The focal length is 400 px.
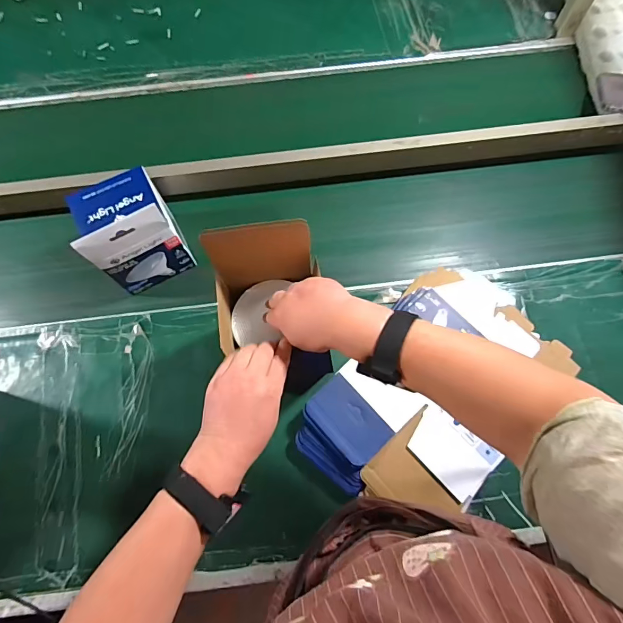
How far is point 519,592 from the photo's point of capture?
0.769 feet

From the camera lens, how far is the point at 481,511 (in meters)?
0.589

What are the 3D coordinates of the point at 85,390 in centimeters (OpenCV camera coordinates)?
(-36.2, 12.7, 64.2)

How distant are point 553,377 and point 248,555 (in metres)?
0.479

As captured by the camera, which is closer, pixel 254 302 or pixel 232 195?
pixel 254 302

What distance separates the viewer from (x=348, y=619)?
249 mm

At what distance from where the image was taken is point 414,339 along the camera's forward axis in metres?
0.358

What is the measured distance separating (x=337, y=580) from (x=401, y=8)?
112.7cm

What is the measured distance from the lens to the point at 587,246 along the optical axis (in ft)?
2.437

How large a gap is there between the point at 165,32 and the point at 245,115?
27.7cm

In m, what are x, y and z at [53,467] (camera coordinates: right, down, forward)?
(-0.392, 0.238, 0.610)

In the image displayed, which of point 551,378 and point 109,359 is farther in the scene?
point 109,359

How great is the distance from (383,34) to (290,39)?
210 millimetres

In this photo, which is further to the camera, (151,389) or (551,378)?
(151,389)

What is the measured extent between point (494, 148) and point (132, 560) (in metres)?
0.795

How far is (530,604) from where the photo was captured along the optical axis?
22.6cm

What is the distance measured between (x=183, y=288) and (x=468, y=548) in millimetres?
608

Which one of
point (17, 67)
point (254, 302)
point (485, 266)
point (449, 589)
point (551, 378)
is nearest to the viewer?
point (449, 589)

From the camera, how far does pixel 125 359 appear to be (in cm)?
66.0

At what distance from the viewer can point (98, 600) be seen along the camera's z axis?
317 mm

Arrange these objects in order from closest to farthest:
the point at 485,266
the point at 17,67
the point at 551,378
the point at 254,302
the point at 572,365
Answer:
the point at 551,378, the point at 254,302, the point at 572,365, the point at 485,266, the point at 17,67

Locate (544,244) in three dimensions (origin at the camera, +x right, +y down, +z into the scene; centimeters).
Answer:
(45.7, -13.1, 78.4)

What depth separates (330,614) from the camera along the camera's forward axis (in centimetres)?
25.4
